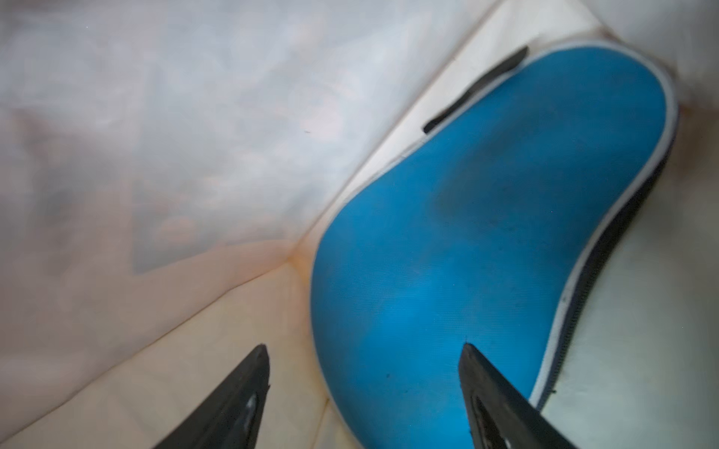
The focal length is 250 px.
How far forward, along the gripper's axis, is the teal cover at (487, 233) from the tips of the jaws? A rough figure will do. 4 in along the approach axis.
Tell me whether the teal cover at (487, 233) is left or right of the end effector. The answer is right.
